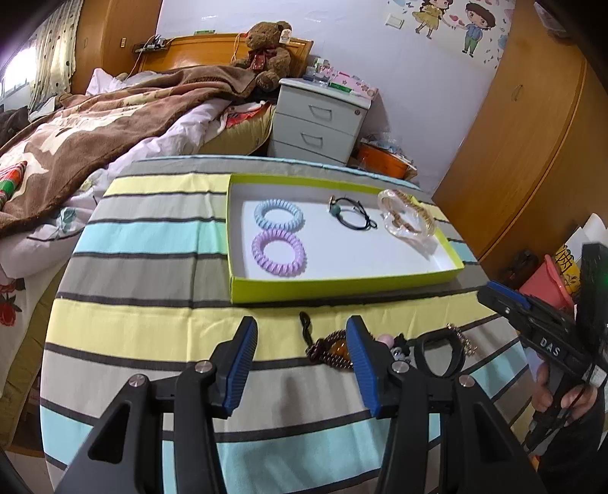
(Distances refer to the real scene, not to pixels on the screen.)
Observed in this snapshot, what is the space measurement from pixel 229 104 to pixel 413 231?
0.89 m

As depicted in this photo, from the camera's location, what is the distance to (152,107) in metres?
0.60

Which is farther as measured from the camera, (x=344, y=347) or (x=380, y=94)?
(x=380, y=94)

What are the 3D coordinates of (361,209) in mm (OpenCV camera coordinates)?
(83, -70, 304)

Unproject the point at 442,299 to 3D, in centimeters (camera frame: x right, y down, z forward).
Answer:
(17.4, 4.6, 24.7)

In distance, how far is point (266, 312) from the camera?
185 millimetres

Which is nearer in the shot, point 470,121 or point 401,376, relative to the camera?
point 401,376

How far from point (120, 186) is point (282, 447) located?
13.85 inches

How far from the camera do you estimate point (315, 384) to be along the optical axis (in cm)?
15.5

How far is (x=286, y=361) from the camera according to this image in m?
0.16

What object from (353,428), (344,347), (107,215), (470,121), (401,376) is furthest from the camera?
(470,121)

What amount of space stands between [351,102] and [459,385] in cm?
101.0

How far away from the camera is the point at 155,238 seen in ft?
0.67

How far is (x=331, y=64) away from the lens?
3.266 ft

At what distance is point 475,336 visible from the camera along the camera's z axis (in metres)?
0.22

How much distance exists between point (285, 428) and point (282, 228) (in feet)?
0.61

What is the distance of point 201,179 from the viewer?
0.922 ft

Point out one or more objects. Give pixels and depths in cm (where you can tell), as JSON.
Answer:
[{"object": "wooden wardrobe", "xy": [532, 133]}, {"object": "white nightstand", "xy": [319, 125], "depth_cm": 89.0}, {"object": "blue coil hair tie", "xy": [278, 215]}, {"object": "black ring", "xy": [437, 355]}, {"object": "brown bead bracelet", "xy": [330, 352]}, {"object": "black cord bracelet", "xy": [355, 215]}]
